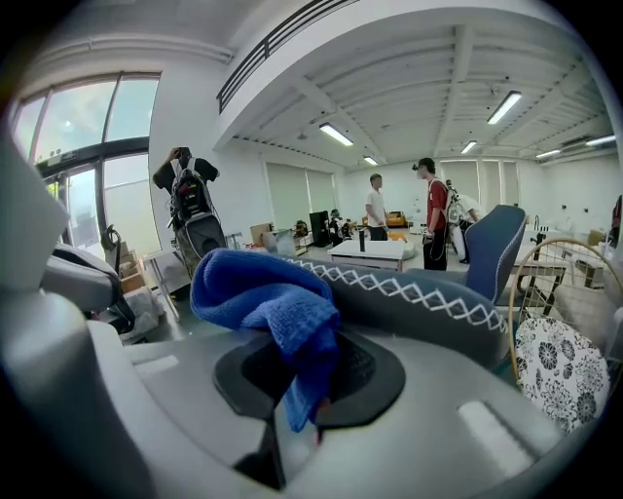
Check if the spot at (432, 233) is closer to camera than the spot at (292, 208). Yes
Check if the spot at (311, 207) is closer to camera than the spot at (286, 127). No
Check if the spot at (280, 140) is closer to camera than the spot at (302, 151). Yes
How far does the camera sit from the spot at (258, 116) (cm)? About 192 centimetres
Please determine how far apart the spot at (432, 233) and the spot at (286, 127) are. (in cm) About 313 centimetres
